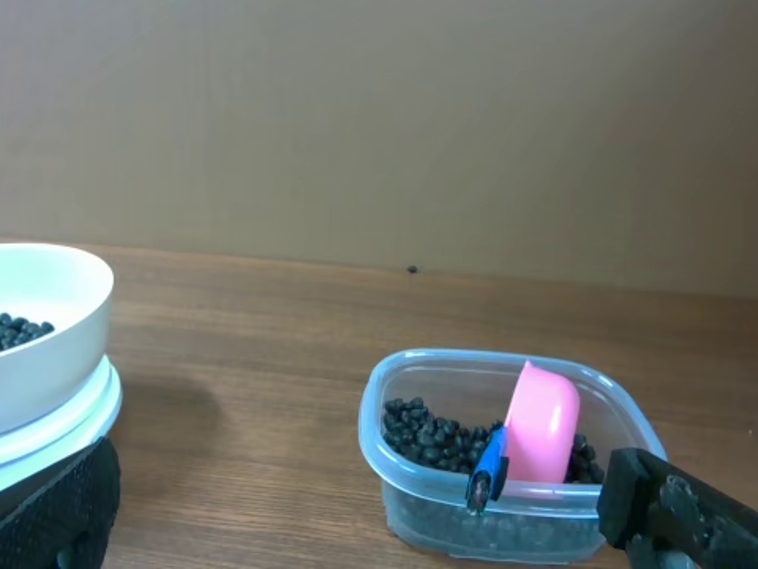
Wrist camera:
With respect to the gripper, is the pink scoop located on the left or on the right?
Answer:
right
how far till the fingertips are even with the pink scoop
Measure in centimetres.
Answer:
~14.7 centimetres
